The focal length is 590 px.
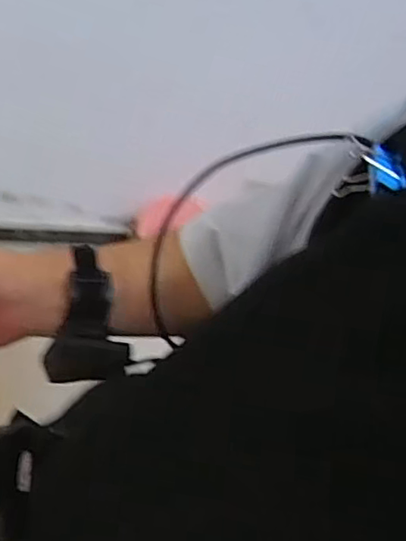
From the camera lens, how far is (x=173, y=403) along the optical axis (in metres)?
0.568

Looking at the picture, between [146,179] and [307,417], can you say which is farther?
[146,179]

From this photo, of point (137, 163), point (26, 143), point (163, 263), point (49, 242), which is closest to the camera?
point (163, 263)

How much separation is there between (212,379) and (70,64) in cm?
86.5

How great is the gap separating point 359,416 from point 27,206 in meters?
1.249

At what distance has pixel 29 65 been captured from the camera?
1173 mm

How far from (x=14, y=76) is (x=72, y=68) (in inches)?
4.87

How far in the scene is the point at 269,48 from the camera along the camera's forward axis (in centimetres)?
129.9

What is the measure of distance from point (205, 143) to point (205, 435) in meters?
1.078

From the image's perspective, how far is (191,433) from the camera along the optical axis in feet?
1.835

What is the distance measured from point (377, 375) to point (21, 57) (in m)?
0.936

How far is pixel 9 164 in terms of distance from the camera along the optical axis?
144.8cm

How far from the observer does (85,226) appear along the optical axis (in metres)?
1.713

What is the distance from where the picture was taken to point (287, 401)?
0.586 meters

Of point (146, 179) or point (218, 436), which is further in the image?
point (146, 179)

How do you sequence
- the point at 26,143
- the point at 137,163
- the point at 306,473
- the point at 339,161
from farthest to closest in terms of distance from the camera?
the point at 137,163 → the point at 26,143 → the point at 306,473 → the point at 339,161

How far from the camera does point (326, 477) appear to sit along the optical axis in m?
0.550

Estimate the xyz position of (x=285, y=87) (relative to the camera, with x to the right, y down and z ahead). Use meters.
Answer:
(0.189, -0.424, 1.356)

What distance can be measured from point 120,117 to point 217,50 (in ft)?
0.923

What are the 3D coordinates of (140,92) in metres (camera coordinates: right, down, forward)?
(-0.144, -0.411, 1.328)

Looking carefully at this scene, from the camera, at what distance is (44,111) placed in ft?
4.283

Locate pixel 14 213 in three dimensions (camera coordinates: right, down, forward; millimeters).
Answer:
(-531, -162, 1622)
